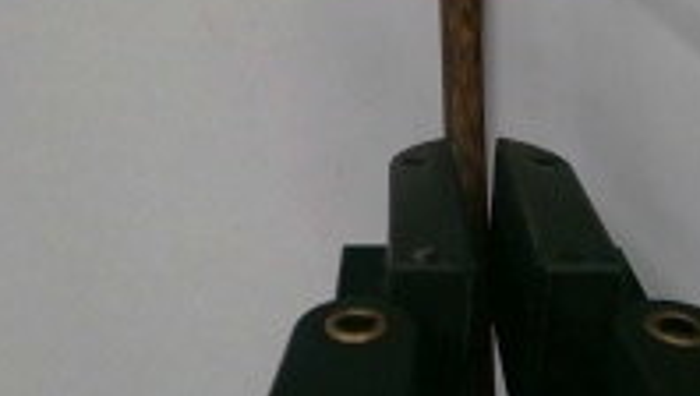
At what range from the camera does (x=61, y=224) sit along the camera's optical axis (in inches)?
6.88

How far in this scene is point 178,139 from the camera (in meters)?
0.180

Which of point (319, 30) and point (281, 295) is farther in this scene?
point (319, 30)

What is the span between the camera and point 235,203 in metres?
0.171

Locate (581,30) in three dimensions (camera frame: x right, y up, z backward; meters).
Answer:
(0.055, 0.040, -0.177)

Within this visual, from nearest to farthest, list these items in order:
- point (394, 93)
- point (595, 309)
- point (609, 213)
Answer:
point (595, 309)
point (609, 213)
point (394, 93)

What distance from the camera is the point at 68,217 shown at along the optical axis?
0.574 feet

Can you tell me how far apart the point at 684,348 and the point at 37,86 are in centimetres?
17.1

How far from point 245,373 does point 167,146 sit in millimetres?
57

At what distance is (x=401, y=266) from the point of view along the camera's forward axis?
0.074 meters

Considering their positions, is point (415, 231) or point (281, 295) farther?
point (281, 295)

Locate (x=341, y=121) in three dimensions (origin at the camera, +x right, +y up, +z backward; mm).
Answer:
(-2, 18, -176)

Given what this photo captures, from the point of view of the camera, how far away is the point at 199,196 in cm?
17.3

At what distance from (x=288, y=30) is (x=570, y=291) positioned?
13.3 centimetres

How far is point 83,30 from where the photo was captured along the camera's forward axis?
0.200m

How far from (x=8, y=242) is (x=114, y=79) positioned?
0.149 ft

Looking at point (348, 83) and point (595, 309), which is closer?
point (595, 309)

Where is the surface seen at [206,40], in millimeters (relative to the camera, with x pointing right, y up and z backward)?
(-35, 40, -192)

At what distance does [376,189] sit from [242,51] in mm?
52

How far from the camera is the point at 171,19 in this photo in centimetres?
19.7

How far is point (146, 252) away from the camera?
6.63 inches

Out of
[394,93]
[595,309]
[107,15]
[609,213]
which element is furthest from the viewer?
[107,15]

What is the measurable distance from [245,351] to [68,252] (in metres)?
0.047
